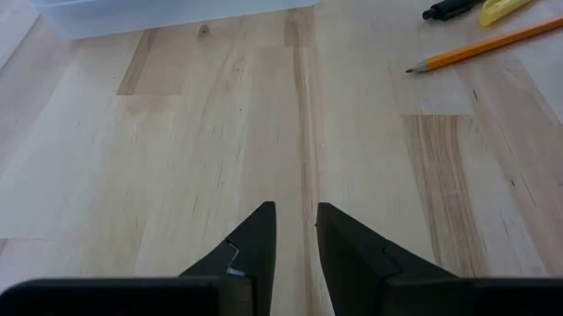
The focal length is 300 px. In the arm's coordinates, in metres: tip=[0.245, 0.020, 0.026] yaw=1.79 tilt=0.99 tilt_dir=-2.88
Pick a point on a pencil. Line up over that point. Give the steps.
Pencil: at (492, 44)
Going straight down, the gripper lands at: (295, 253)
Gap right in the picture: about 0.141 m
Gap up in the picture: about 0.137 m
Picture right, in the arm's axes = (cos(yaw), sin(yaw)) = (cos(1.79), sin(1.79)) = (-0.217, 0.976)
Picture up, in the arm's axes = (-sin(yaw), cos(yaw)) = (-0.976, -0.217)
Move = gap right * picture right + gap up * picture up = 0.141 * (-0.217, 0.976) + 0.137 * (-0.976, -0.217) = (-0.164, 0.108) m
Target = tip + move = (0.245, 0.020) + (-0.164, 0.108) = (0.081, 0.128) m
Length of the move = sqrt((-0.164)^2 + 0.108^2) = 0.196 m
Lined up to begin with (within 0.02 m)? 0.196 >= 0.02, so no
